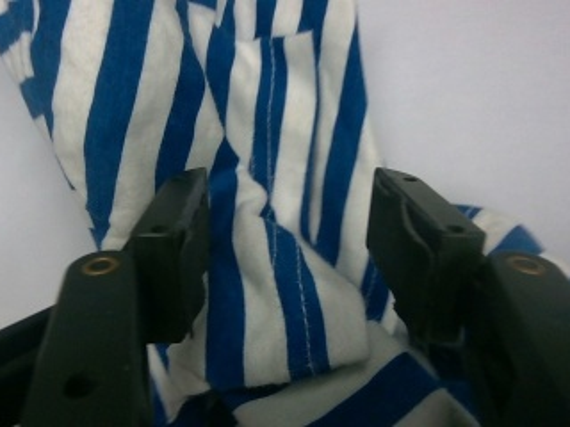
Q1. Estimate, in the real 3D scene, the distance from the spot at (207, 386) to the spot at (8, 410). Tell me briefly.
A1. About 4.6 cm apart.

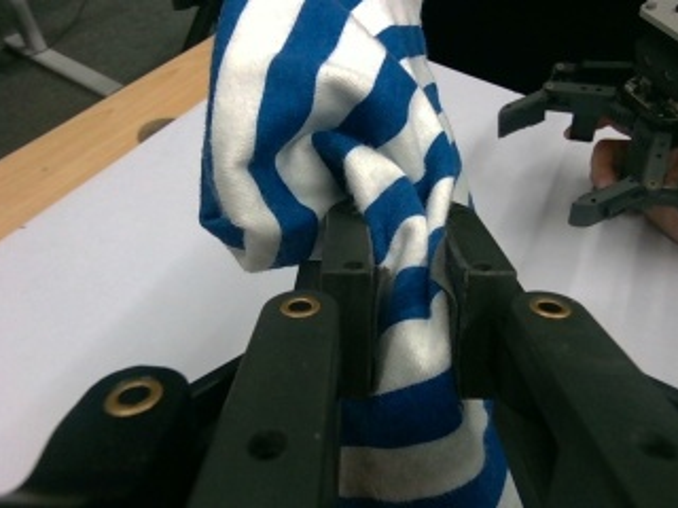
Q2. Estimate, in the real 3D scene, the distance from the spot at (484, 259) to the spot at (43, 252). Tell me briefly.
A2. About 33.9 cm apart.

